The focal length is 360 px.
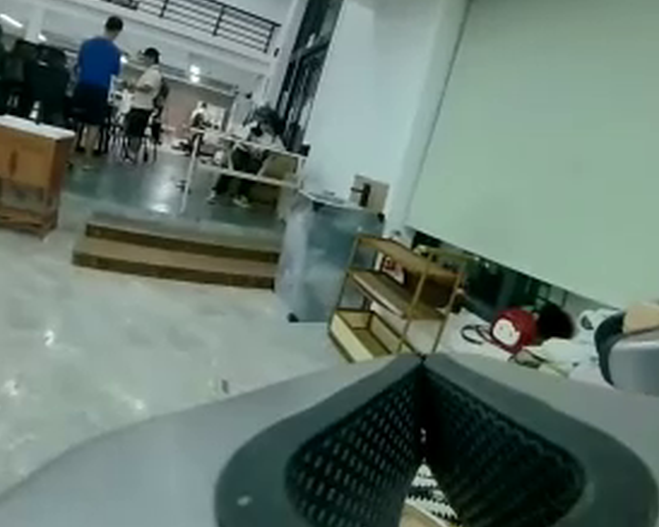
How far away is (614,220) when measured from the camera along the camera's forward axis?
1.213 metres

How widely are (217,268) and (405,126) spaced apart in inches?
65.80

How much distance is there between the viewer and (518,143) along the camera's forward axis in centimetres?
165.7

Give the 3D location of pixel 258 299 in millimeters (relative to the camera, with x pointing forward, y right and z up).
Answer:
(2604, -490, -253)

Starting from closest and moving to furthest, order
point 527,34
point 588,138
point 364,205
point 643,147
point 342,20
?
point 643,147 → point 588,138 → point 527,34 → point 364,205 → point 342,20

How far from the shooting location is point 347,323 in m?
2.113

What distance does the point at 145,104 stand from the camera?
14.667ft

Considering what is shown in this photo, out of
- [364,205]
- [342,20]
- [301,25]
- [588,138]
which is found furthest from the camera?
[301,25]

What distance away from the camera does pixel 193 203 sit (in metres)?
3.598

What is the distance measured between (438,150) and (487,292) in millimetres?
994

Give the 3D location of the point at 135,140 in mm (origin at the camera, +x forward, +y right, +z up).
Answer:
(4855, -2813, 1602)

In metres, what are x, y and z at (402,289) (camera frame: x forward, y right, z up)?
(2.034, 0.403, -0.156)

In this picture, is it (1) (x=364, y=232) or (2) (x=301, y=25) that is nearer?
(1) (x=364, y=232)

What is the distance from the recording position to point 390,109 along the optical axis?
248.7 cm

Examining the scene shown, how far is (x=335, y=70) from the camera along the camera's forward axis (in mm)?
3535

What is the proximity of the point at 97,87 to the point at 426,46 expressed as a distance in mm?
3351

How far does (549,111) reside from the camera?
57.93 inches

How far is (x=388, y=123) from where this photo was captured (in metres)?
2.506

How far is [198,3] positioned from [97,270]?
4218mm

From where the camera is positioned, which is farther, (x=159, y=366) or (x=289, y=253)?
(x=289, y=253)

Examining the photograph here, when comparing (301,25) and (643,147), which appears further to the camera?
(301,25)

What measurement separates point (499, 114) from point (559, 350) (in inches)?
52.03

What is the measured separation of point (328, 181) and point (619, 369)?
3.310m
